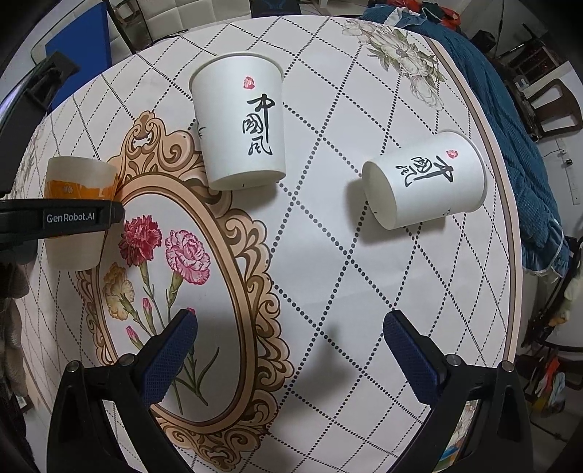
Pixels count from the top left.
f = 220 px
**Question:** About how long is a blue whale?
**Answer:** An adult blue whale is usually about 25 metres long.

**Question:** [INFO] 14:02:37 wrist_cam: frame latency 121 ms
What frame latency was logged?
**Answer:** 121 ms

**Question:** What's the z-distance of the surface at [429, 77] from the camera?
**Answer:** Roughly 18.4cm from the viewpoint.

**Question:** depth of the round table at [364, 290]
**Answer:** 17.2cm from the camera.

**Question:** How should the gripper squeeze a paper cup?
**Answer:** Gently

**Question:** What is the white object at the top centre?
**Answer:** Cup

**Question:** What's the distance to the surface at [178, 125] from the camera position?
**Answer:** 16.1cm, roughly.

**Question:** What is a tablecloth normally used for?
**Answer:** It covers a table to protect or decorate it.

